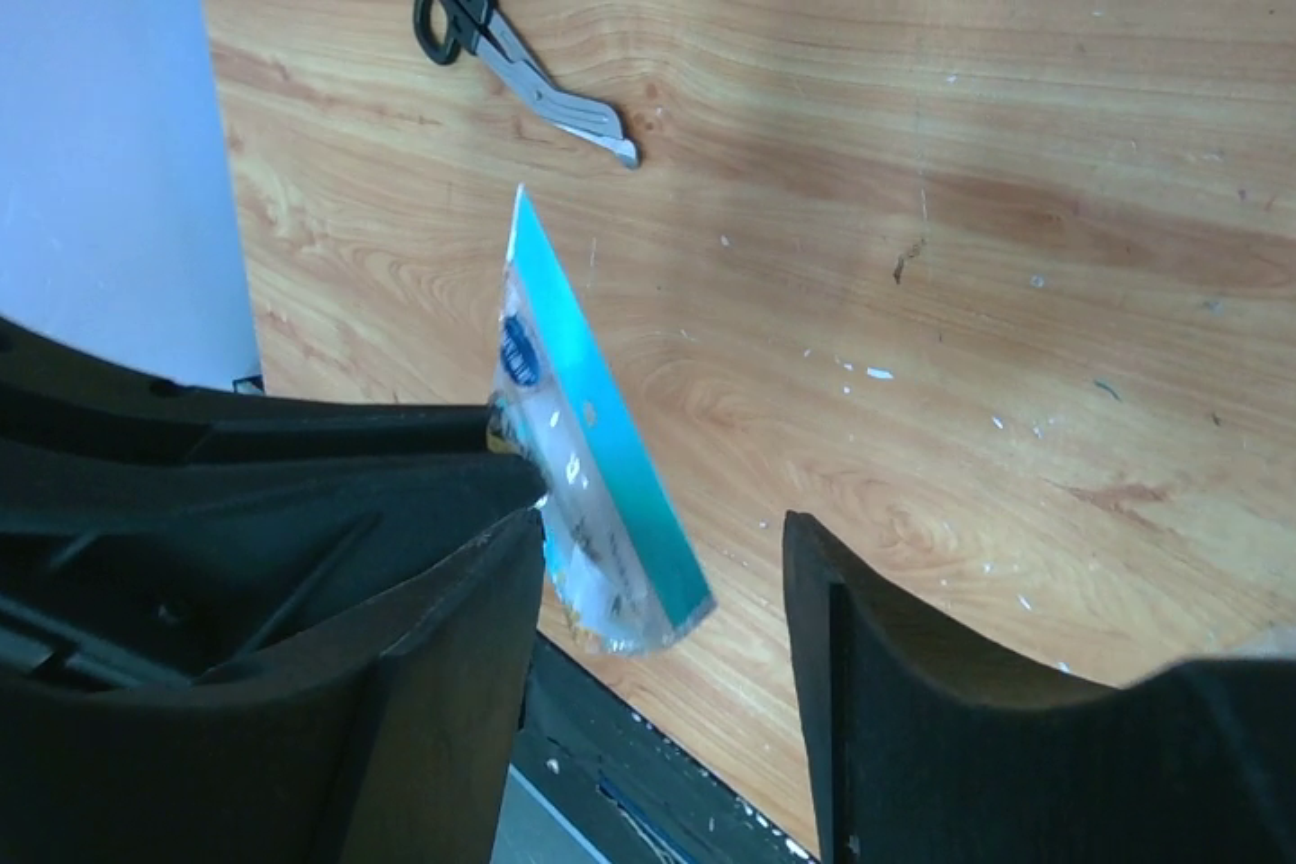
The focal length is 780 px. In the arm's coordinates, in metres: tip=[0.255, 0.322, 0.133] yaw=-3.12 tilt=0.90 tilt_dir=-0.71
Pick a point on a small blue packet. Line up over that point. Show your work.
Small blue packet: pixel (621, 562)
Where the gripper would land: (660, 529)
Error right in the image ≈ 0.003 m
Error up in the image ≈ -0.001 m
Image right, in the arm's axes = (cos(yaw), sin(yaw)) = (cos(-3.12), sin(-3.12)) = (-1.000, -0.022)
Image up, in the arm's axes = (-sin(yaw), cos(yaw)) = (0.022, -1.000)
Move = error right · image right + error up · image up = 0.003 · (-1.000, -0.022) + (-0.001) · (0.022, -1.000) = (-0.003, 0.001) m
Goal = tip + move = (0.255, 0.322) + (-0.003, 0.001) = (0.252, 0.323) m
Length of the move = √((-0.003)² + 0.001²) = 0.003 m
Lined up before moving (within 0.02 m)? 0.003 < 0.02, so yes
